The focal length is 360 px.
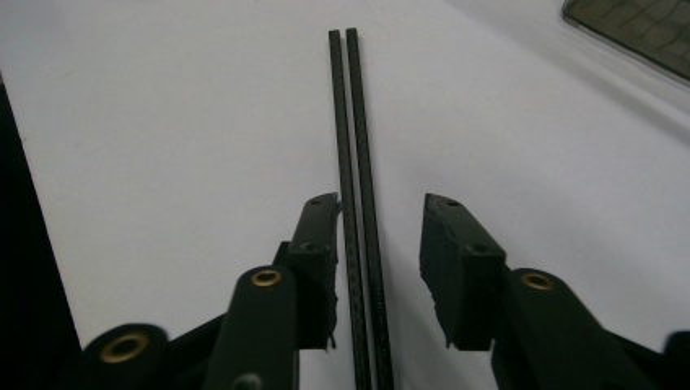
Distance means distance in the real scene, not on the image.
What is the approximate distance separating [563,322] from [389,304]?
68mm

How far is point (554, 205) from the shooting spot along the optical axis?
0.131 metres

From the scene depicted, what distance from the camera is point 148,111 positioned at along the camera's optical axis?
0.179 m

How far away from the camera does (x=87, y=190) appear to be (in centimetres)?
15.8

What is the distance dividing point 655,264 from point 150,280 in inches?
6.99

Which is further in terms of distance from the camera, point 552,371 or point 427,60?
point 427,60

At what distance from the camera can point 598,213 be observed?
0.417ft

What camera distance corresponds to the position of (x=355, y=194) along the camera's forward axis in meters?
0.143

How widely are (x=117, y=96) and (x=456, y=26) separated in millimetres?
183

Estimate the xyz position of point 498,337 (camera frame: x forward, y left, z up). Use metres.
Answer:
(0.068, -0.030, -0.028)

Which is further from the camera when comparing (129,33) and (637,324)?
(129,33)

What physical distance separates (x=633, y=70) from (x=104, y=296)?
0.241m

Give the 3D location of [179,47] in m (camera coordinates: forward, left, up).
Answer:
(0.201, 0.094, 0.084)

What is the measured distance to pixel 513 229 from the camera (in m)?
0.128

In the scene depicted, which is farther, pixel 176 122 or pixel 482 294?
pixel 176 122

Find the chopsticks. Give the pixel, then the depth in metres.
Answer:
(358, 122), 0.158 metres

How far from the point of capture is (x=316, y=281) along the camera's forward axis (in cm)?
7.0

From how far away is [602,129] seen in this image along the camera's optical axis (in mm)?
145
